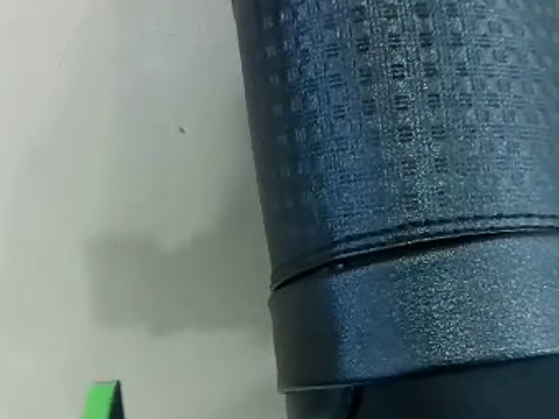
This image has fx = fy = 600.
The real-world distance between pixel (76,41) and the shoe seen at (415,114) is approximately 10.1 cm.
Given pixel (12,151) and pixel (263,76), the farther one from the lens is pixel (12,151).
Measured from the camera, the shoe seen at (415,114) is 9.8 cm away.
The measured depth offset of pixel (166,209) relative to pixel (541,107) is 7.7 cm.
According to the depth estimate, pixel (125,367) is 19.9 cm from the camera.
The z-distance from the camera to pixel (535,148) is 9.8 cm.
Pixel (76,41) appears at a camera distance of 15.5 cm.
